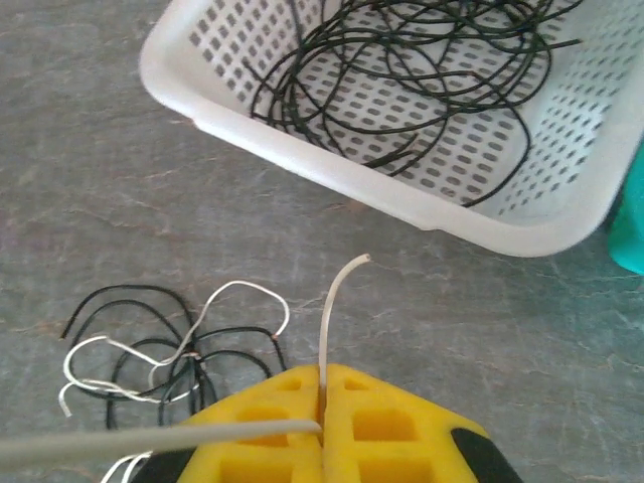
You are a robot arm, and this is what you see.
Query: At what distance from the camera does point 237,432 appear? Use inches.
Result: 2 inches
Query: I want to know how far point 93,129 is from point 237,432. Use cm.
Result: 38 centimetres
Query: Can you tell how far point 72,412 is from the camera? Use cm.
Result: 29 centimetres
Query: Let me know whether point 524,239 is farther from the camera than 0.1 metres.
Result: yes
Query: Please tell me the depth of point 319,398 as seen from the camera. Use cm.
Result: 7 centimetres
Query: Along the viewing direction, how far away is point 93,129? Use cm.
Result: 36 centimetres
